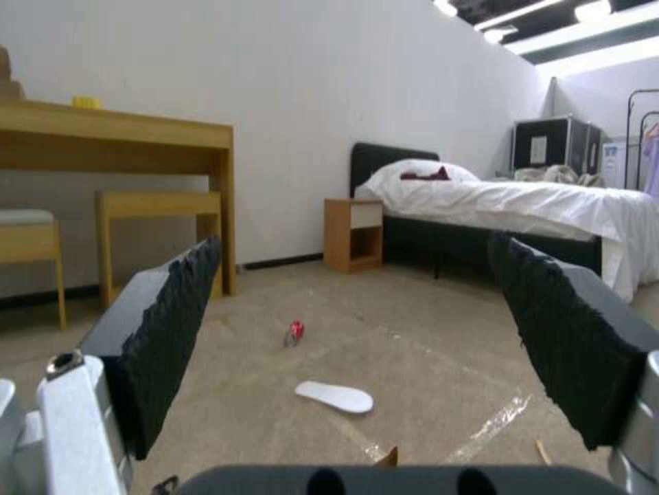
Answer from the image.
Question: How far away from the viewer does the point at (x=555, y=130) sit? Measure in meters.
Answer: 4.867 meters.

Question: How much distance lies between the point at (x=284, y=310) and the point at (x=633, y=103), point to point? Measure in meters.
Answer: 5.884 meters.

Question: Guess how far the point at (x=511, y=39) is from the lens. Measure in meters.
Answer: 5.818 meters.

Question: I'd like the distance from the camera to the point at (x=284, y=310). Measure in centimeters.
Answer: 186.6 centimeters.

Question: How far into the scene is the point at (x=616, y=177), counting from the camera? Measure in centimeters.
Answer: 434.9 centimeters.

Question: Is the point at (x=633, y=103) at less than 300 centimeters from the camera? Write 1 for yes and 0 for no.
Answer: 0

